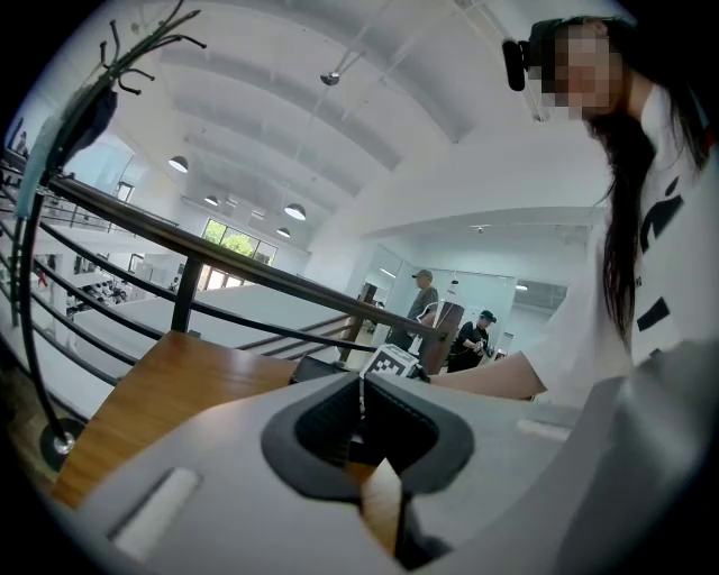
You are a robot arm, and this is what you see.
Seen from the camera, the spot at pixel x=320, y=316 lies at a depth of 8.0 feet.
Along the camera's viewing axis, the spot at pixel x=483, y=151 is 4.9 feet out.
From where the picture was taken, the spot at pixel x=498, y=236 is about 9.5 feet away.
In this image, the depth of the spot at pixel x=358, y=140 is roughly 9.0 feet.
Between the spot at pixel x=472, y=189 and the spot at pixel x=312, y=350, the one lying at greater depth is the spot at pixel x=312, y=350.
